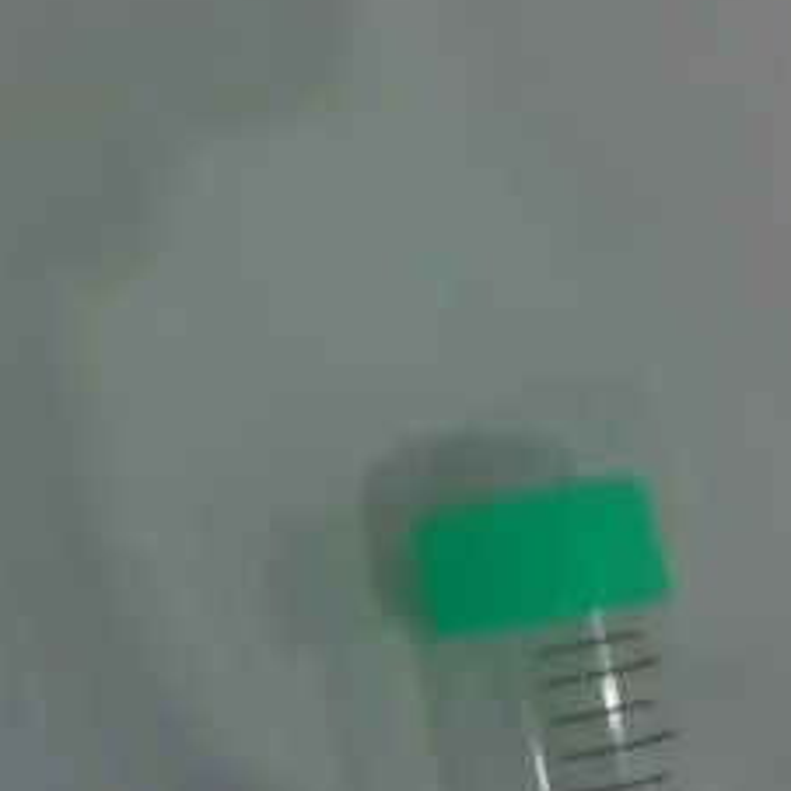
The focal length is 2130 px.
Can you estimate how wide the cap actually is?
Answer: 11mm
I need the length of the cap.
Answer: 22mm
